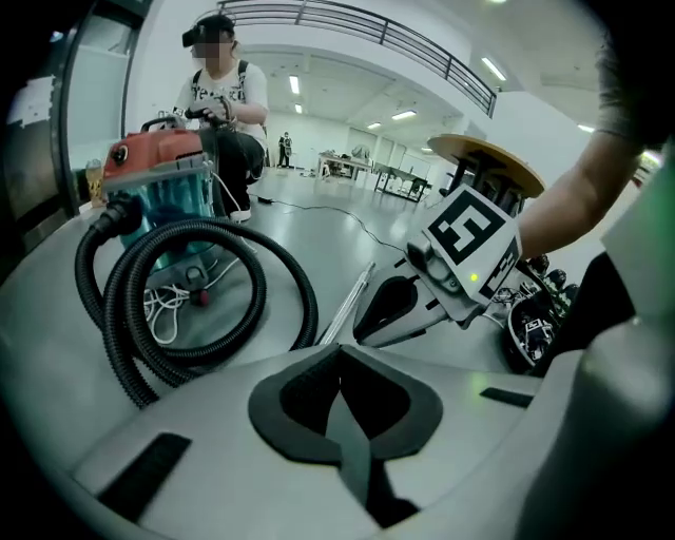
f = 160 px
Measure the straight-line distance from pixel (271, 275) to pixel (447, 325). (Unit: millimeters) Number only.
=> 620
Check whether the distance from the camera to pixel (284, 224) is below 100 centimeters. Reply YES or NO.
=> YES
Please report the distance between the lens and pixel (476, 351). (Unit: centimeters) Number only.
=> 38.5
